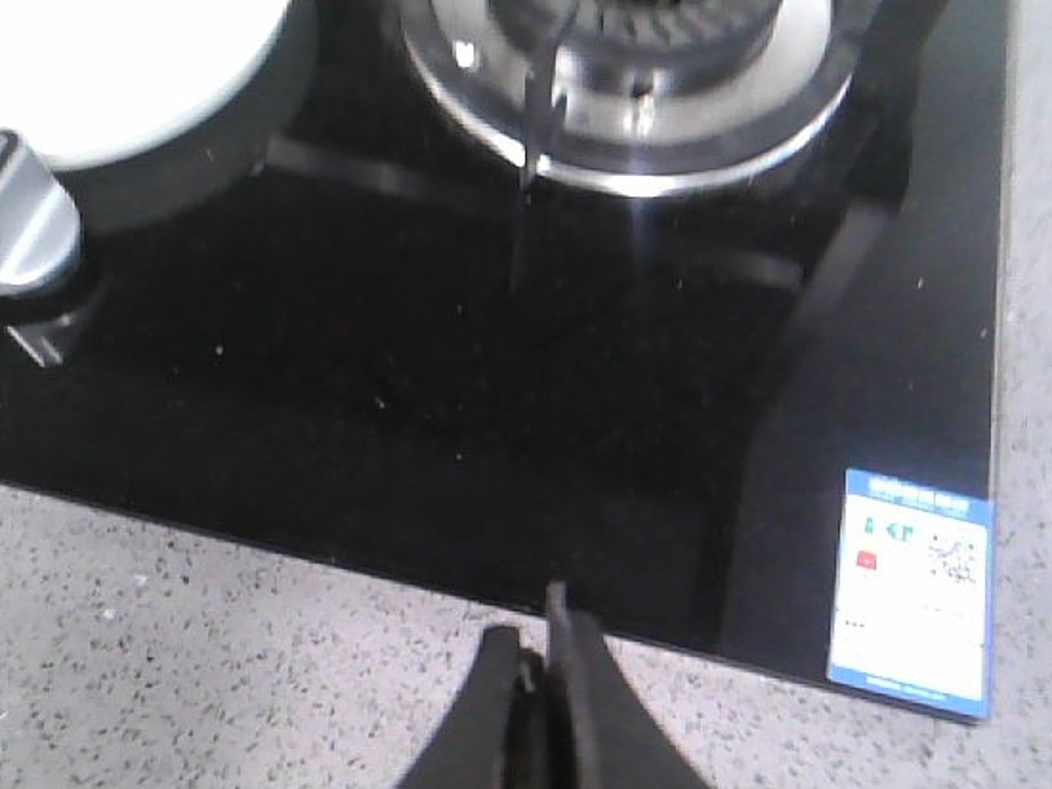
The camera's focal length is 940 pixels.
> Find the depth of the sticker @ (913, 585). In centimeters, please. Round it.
approximately 28 centimeters
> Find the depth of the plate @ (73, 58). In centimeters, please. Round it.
approximately 34 centimeters
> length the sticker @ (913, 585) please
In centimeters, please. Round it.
approximately 7 centimeters
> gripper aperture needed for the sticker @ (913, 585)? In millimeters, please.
approximately 46 millimeters
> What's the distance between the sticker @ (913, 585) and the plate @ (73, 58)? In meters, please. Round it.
approximately 0.33 meters
